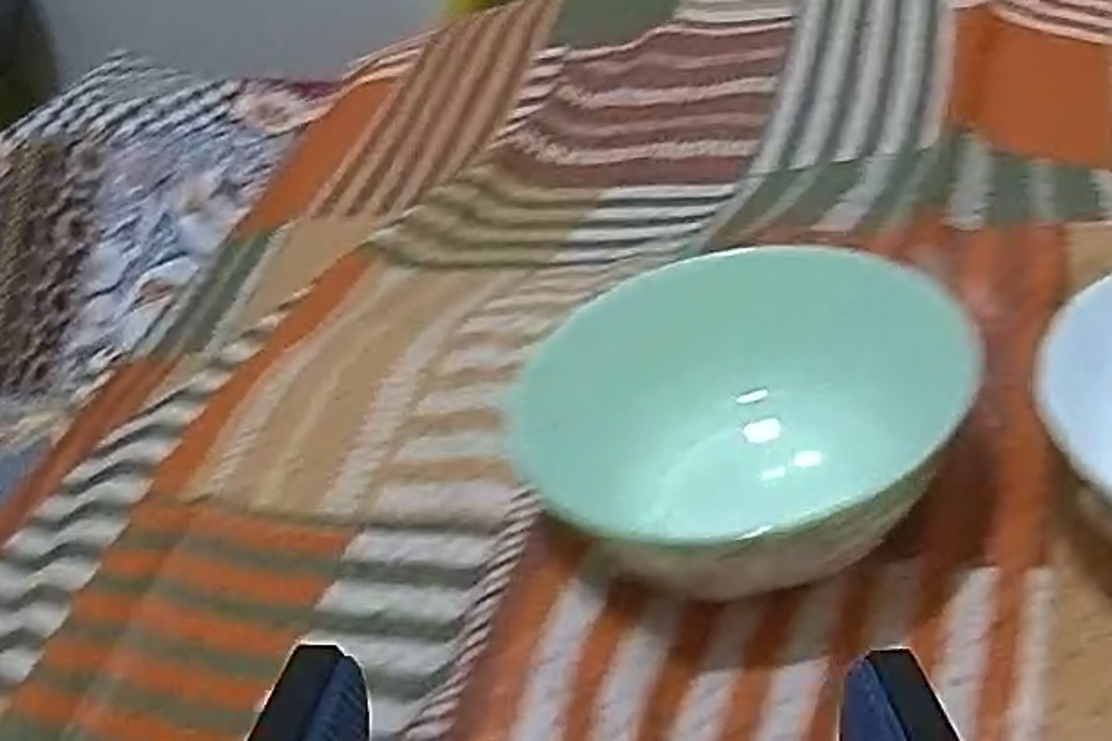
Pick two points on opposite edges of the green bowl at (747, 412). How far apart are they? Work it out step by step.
Physical span ≈ 13.8 cm
Opposite edges: (514, 470), (983, 371)
Span in the image = sqrt((983 - 514)^2 + (470 - 371)^2) = 479 px
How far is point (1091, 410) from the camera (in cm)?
31.4
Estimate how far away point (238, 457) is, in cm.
45.9
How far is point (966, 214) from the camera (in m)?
0.453
